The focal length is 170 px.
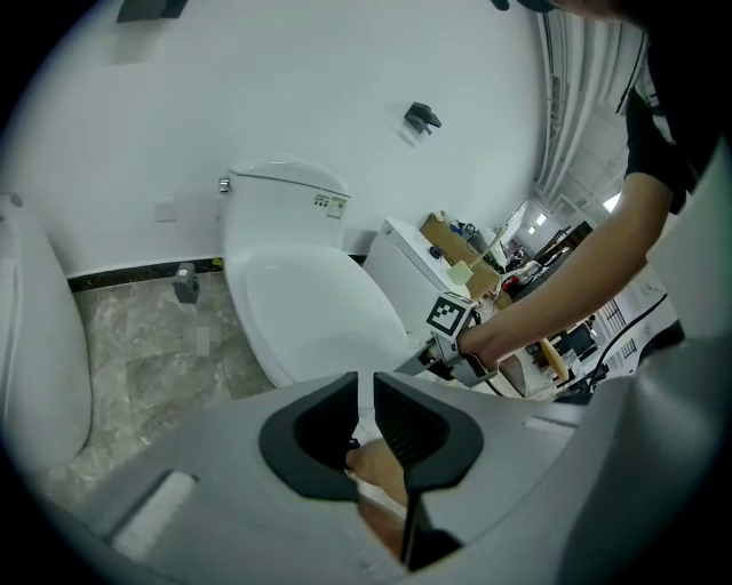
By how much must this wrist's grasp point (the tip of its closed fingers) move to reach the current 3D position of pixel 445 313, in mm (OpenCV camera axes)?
(125, -13, 160)

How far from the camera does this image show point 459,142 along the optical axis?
0.923 m

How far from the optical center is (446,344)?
0.259 metres

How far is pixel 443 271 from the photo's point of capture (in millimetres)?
954

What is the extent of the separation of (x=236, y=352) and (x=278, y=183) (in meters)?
0.643

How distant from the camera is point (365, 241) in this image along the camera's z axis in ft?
4.304

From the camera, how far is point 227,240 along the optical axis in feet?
1.229

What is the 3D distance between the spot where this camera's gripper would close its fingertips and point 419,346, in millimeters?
1165

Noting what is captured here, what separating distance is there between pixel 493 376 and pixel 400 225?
1025 mm

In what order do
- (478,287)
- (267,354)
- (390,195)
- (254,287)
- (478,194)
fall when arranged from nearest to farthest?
(267,354) → (254,287) → (390,195) → (478,287) → (478,194)

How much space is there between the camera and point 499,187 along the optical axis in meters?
1.840

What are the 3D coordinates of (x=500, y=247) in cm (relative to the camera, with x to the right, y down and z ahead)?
(121.7, -38.2, 130.6)

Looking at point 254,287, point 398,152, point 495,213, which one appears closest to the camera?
point 254,287

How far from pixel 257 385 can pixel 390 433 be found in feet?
2.281

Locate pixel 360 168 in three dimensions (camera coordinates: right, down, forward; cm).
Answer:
(-2.3, -63.1, 79.1)

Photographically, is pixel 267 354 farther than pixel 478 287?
No

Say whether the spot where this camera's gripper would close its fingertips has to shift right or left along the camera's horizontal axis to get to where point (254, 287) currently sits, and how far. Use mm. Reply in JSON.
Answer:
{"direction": "left", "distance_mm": 246}

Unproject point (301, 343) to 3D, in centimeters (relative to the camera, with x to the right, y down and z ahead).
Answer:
(-12.3, 10.4, 31.4)

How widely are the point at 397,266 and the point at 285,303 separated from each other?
0.773 m

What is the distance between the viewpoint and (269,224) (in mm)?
435

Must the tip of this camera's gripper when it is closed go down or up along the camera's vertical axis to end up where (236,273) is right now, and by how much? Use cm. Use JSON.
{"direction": "up", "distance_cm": 9.5}

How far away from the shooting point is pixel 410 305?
1.015 metres

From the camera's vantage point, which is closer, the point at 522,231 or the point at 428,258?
the point at 428,258

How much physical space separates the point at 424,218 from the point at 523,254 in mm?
4807

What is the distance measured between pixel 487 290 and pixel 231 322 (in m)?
1.757

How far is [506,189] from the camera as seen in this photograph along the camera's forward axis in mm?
2003

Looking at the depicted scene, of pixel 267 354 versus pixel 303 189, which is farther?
pixel 303 189
